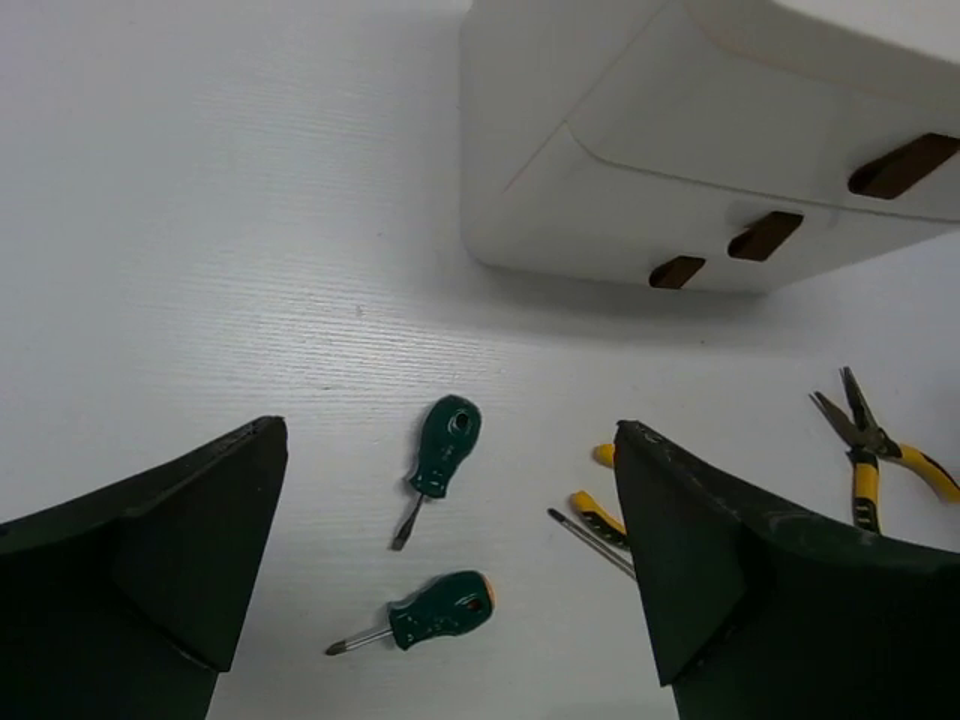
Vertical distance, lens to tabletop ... 14.3in.
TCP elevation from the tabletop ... 8.6in.
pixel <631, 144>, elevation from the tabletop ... 6.6in.
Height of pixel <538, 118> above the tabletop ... 5.0in.
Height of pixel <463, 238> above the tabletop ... 0.0in.
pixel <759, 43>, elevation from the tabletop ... 9.2in.
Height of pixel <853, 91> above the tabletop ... 8.9in.
